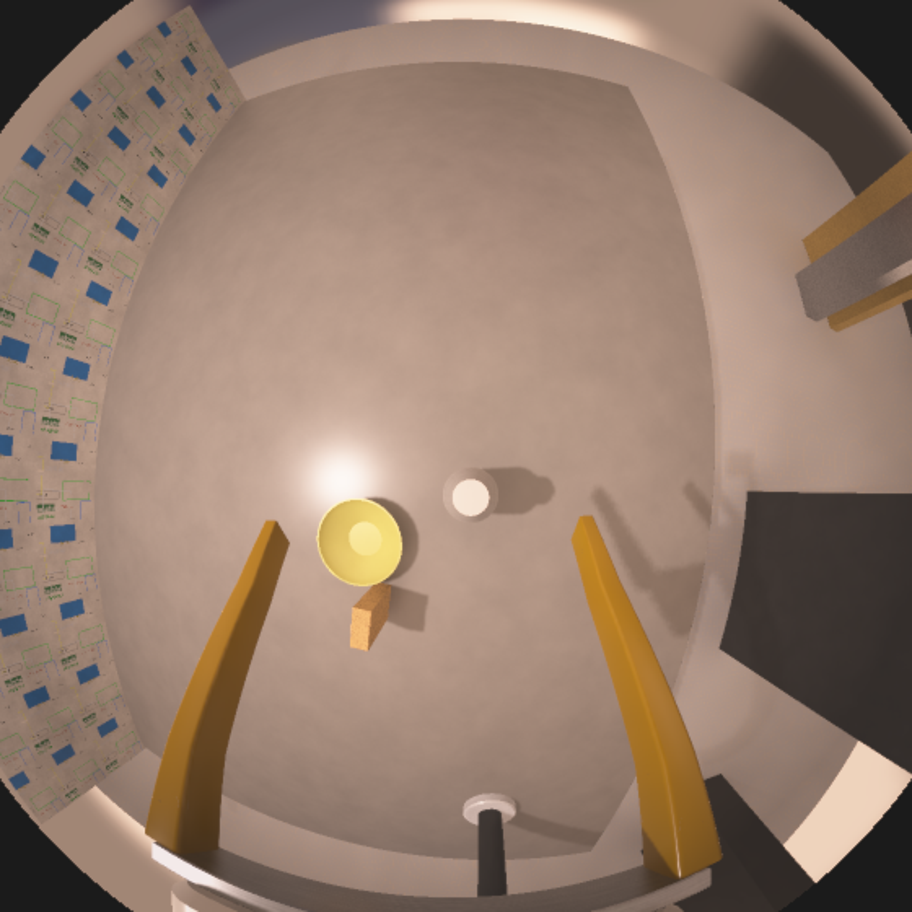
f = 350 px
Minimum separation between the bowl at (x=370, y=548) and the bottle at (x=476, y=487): 0.065 meters
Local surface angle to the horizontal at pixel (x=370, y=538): 1 deg
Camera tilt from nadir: 4 deg
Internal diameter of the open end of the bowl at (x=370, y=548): 0.102 meters
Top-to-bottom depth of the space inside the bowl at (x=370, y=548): 0.029 meters
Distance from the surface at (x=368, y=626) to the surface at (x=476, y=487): 0.185 meters
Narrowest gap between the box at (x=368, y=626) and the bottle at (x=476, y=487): 0.129 meters
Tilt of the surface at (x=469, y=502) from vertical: 90 deg
